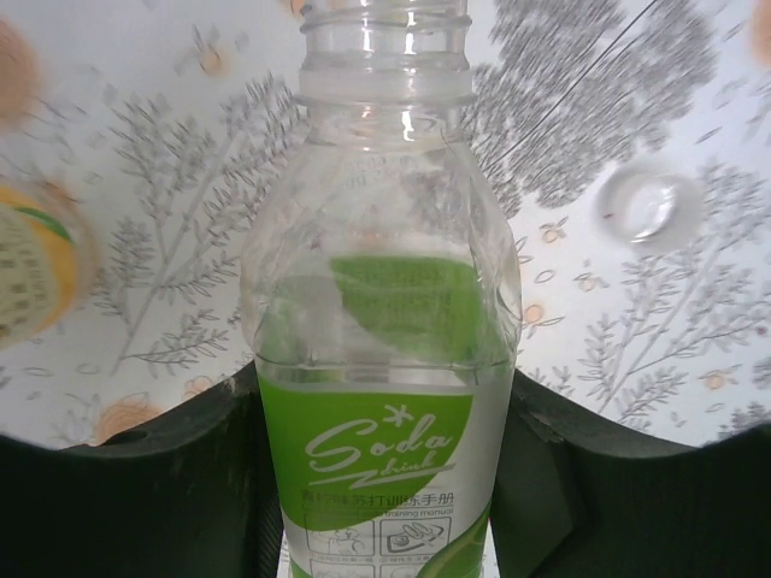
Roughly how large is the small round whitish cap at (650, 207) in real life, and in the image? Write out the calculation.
Physical span ≈ 3.4 cm
Endpoints: (629, 244), (673, 169)
Apparent span = √((673 − 629)² + (244 − 169)²) = 87 px
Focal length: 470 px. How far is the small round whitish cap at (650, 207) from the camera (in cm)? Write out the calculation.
Distance = focal length × physical span ÷ apparent span = 470 × 3.4 ÷ 87 = 18.4 cm
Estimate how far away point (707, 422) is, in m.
0.230
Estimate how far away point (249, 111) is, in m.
0.187
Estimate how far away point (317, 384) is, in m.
0.087
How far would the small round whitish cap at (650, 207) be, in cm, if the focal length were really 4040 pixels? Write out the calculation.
Distance = focal length × physical span ÷ apparent span = 4040 × 3.4 ÷ 87 = 157.9 cm
